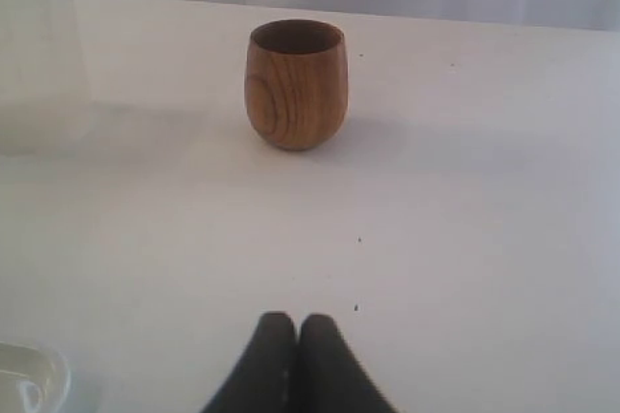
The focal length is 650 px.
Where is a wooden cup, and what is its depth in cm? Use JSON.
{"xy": [294, 86], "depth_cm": 47.8}
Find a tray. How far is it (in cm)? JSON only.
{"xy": [27, 373], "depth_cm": 33.1}
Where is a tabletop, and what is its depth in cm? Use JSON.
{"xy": [530, 248], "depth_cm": 41.4}
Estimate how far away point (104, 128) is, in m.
0.546
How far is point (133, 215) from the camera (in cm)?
44.7
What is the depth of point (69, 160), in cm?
50.8
